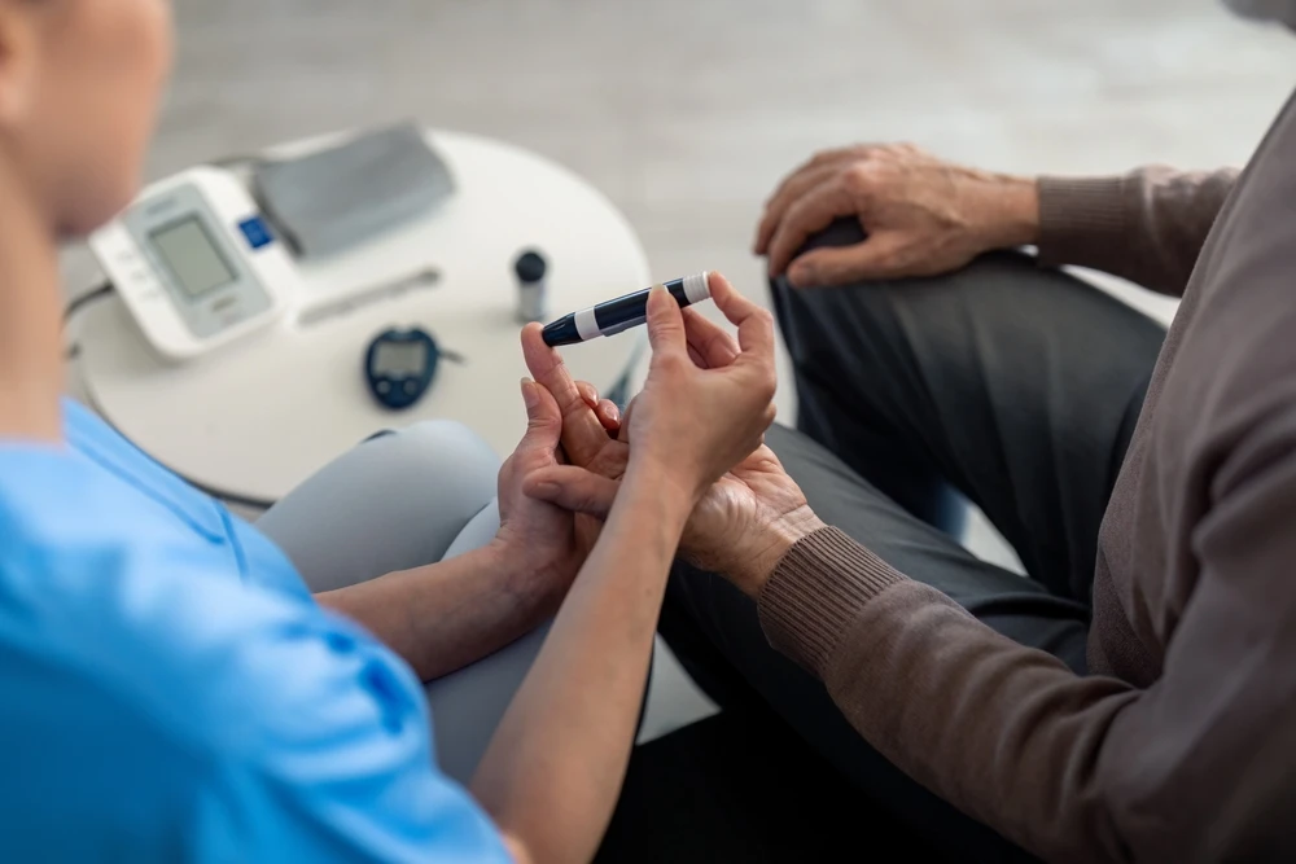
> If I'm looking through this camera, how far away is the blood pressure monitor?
122.4 centimetres
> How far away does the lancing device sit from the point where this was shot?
102.1 centimetres
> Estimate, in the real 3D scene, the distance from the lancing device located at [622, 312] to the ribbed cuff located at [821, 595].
20.6 centimetres
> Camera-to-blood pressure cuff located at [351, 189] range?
128.3 centimetres
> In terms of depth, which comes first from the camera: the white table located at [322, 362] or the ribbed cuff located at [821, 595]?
The ribbed cuff
